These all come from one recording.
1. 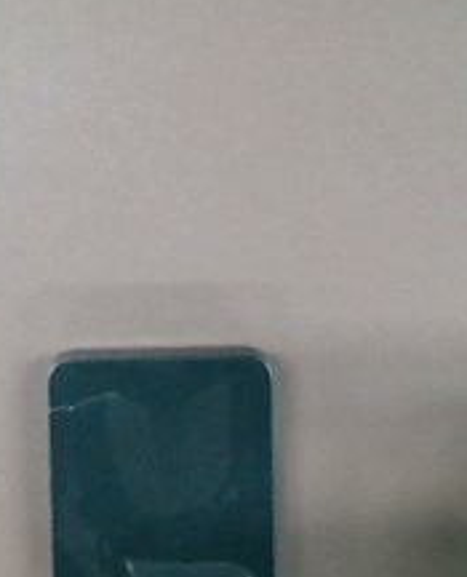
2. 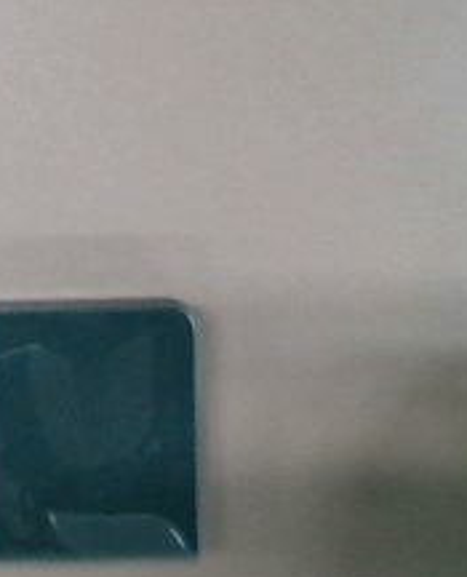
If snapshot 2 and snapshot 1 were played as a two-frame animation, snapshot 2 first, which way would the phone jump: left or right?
Right.
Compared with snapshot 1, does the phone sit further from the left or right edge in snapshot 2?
Right.
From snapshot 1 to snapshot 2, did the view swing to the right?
Yes.
